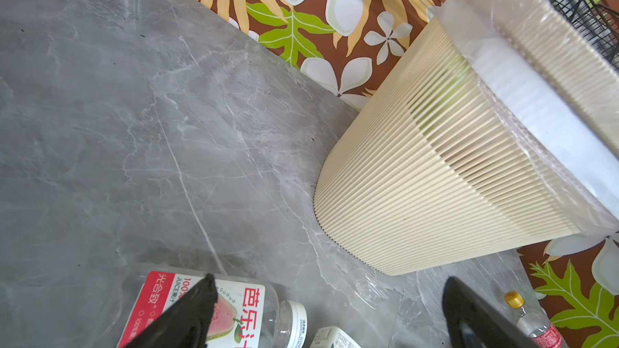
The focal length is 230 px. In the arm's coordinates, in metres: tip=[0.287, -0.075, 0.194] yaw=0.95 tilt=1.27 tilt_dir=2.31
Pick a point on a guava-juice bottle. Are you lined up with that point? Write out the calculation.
Guava-juice bottle: at (246, 311)
Going straight down, the gripper lands at: (228, 334)
Error right in the picture: about 0.010 m
Error up in the picture: about 0.016 m
Picture right, in the arm's axes = (cos(yaw), sin(yaw)) = (cos(0.95), sin(0.95)) = (0.582, 0.813)
Picture up, in the arm's axes = (-sin(yaw), cos(yaw)) = (-0.813, 0.582)
Move = error right * picture right + error up * picture up = 0.010 * (0.582, 0.813) + 0.016 * (-0.813, 0.582) = (-0.007, 0.017) m
Target = tip + move = (0.287, -0.075) + (-0.007, 0.017) = (0.280, -0.058) m
Length of the move = sqrt((-0.007)^2 + 0.017^2) = 0.018 m
Lined up (within 0.02 m)? 0.018 < 0.02, so yes
